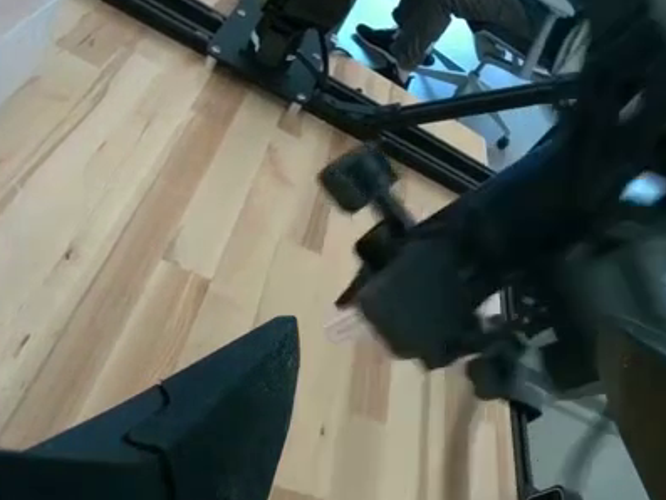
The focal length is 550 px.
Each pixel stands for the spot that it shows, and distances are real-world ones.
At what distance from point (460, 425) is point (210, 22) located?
21.43 inches

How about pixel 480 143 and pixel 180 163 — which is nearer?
pixel 180 163

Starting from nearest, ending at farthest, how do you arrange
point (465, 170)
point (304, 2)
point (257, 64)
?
point (304, 2) < point (257, 64) < point (465, 170)

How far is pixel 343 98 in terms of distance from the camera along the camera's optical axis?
2.346 ft

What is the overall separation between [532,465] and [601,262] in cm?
34.7

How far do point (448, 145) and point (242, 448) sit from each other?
2.408ft

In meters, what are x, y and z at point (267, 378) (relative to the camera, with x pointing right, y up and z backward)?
(-0.010, -0.020, -0.089)

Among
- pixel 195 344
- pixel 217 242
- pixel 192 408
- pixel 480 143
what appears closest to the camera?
pixel 192 408

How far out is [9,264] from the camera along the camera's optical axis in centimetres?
40.8

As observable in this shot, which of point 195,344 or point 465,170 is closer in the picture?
point 195,344

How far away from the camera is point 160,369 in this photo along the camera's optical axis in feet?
1.338

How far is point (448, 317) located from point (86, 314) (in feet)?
0.869

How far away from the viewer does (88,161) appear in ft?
1.609

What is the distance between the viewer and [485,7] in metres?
2.209

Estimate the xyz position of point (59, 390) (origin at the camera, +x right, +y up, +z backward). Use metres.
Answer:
(-0.172, -0.089, -0.371)

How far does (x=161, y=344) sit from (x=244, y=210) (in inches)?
6.49

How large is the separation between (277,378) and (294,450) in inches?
13.59

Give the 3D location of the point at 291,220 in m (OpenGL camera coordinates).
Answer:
(-0.040, 0.030, -0.559)

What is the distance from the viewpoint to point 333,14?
0.587m

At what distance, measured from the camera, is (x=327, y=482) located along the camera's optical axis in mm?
409

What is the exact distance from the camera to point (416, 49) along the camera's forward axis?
2410mm

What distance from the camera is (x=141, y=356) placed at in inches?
16.05

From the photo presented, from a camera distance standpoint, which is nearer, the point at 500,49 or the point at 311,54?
the point at 311,54
